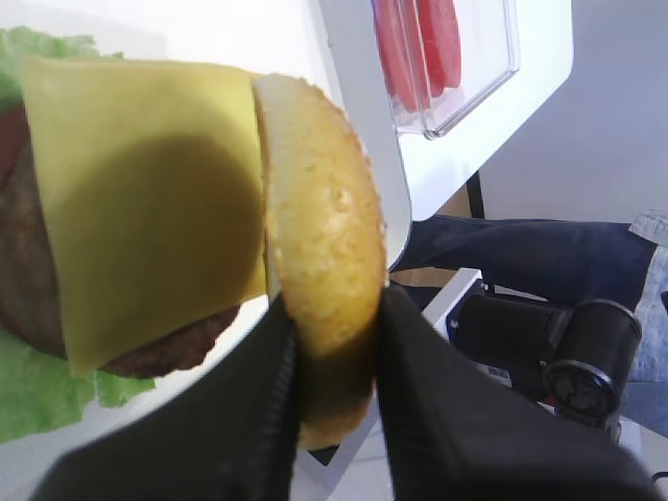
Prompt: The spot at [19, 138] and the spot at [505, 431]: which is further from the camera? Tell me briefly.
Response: Farther: the spot at [19, 138]

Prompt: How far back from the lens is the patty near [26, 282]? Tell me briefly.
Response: 12.8 cm or so.

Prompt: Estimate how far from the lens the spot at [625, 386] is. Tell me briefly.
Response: About 44.3 cm.

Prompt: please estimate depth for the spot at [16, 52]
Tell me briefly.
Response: The camera is 14.0 cm from the spot at [16, 52].

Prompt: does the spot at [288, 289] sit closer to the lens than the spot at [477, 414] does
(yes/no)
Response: No.

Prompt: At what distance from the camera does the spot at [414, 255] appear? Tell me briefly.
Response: It's about 122.6 cm away.

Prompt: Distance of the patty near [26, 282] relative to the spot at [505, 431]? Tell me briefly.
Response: 11.8 cm or so.

